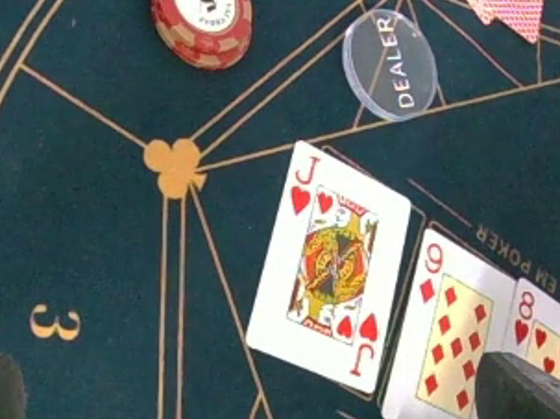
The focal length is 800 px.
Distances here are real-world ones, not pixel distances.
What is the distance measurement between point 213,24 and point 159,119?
4.2 centimetres

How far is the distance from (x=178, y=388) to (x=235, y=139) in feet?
0.321

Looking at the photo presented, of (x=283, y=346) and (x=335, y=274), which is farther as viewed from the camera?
(x=335, y=274)

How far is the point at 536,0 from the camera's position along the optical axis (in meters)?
0.434

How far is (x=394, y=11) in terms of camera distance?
36.7 centimetres

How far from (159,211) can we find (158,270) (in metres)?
0.021

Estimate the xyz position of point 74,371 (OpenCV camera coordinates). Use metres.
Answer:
(-0.067, 0.053, 0.253)

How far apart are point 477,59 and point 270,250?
0.162m

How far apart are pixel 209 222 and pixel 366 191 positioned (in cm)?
7.8

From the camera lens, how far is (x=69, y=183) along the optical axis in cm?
26.7

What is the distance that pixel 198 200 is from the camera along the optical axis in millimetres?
292

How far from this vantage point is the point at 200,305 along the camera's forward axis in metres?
0.283

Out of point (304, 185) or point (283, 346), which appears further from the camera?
point (304, 185)

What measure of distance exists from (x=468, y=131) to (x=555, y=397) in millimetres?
277

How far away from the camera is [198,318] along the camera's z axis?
0.923ft

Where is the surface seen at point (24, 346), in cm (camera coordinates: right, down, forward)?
(-8.1, 4.3, 24.6)

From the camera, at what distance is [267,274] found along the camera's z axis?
0.989 feet

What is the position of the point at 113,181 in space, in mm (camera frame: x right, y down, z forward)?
(-58, -9, 276)

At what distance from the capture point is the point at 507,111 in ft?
1.318

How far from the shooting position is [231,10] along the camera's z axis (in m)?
0.310

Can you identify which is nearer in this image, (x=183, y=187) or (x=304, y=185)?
(x=183, y=187)
